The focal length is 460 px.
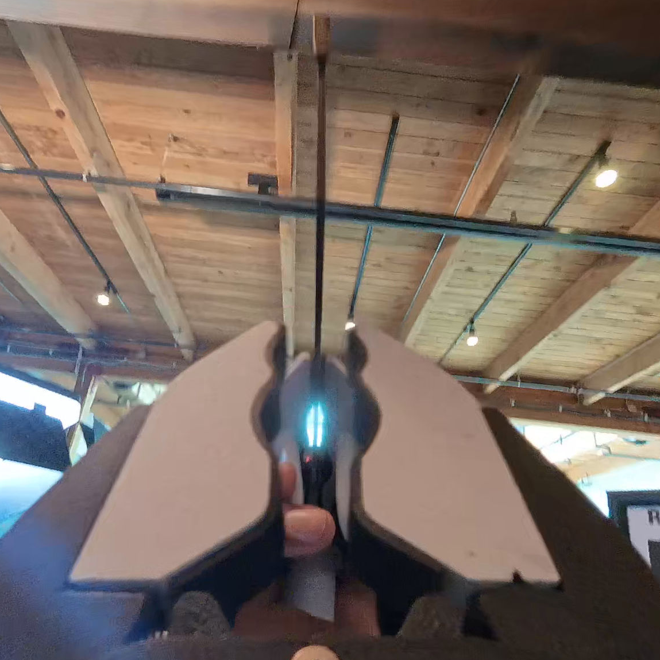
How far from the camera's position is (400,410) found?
0.093 meters

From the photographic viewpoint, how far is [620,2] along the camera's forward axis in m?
1.562

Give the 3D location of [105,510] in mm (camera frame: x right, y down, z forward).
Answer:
(-35, 29, 70)

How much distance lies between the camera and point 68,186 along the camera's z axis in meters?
3.542

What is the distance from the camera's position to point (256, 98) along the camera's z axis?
2755 mm

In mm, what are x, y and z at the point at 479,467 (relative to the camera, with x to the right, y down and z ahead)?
(26, 25, 80)

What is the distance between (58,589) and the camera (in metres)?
0.058

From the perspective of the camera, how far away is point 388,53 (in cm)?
160.4

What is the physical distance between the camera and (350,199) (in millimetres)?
3408

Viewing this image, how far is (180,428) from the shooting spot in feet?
0.284

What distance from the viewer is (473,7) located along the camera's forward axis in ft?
4.957

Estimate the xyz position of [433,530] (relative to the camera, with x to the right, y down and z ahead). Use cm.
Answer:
(1.6, 3.1, 6.8)
